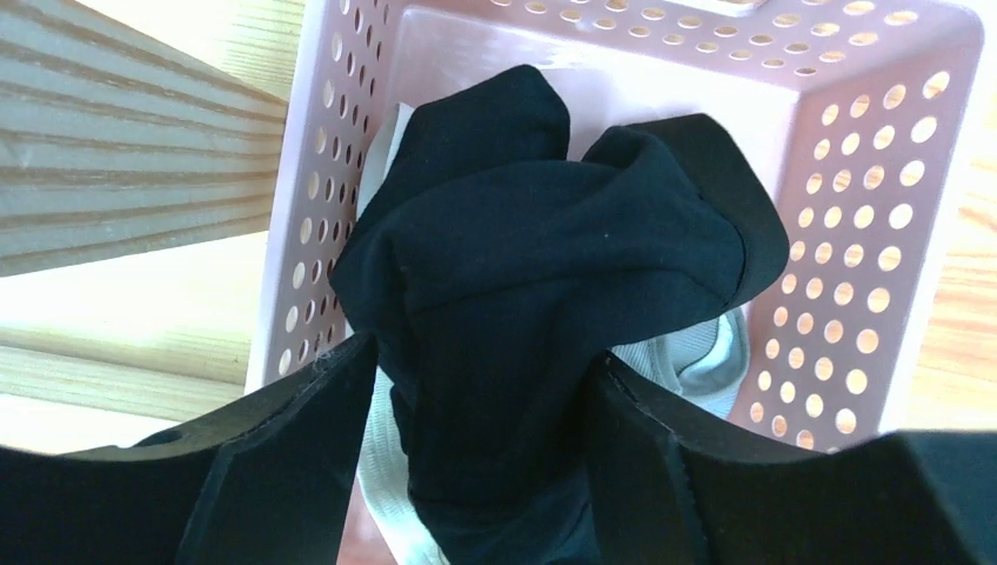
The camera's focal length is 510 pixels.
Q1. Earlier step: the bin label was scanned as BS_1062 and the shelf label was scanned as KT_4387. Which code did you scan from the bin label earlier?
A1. The bin label was scanned as BS_1062.

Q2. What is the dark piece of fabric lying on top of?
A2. The dark fabric is lying on top of a light grey piece of cloth.

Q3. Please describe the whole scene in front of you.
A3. A pale pink plastic basket with rows of round holes holds a crumpled black garment and some light grey cloth. Two dark gripper fingers reach in at the bottom of the view, around the black fabric. Light wood surfaces can be seen around the basket, with a striped wooden piece on the left.

Q4. The pink basket at (872, 177) - right of the hand or not? Answer in JSON.
A4. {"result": true}

Q5. what sideways move puts the gripper in line with the point at (553, 271) (centimetres)? Answer in JSON. Positive means left.
A5. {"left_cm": -2.0}

Q6. If you want to line up with the point at (708, 354), is it a left or a right move? Answer in JSON.
A6. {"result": "right"}

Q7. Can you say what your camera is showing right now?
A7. The picture shows dark and light fabric items in a plastic container with holes in its sides, with dark gripper fingers reaching in from the bottom.

